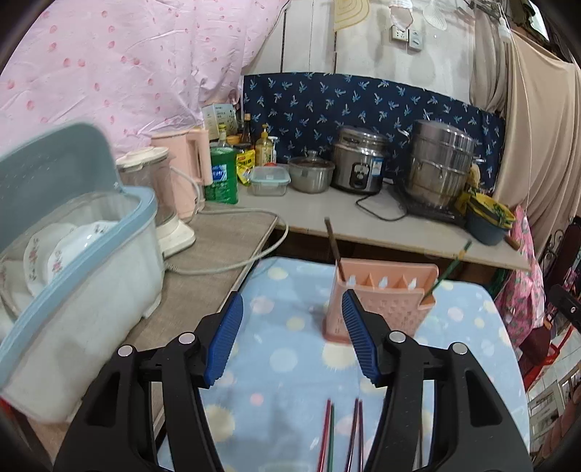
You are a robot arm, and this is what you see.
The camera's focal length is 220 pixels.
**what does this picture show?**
a robot gripper over a cloth-covered table with a pink holder and some sticks, in front of a kitchen counter full of cookware.

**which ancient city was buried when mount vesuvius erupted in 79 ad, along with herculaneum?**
pompeii

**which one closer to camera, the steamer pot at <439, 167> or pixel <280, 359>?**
That's pixel <280, 359>.

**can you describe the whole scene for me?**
it's a kitchen with a counter holding pots, bottles and other cookware, and a patterned dark blue covering on the wall behind. in front is a table with a light blue patterned cloth, a pink holder with slots and some thin sticks. two black gripper fingers reach in from the bottom.

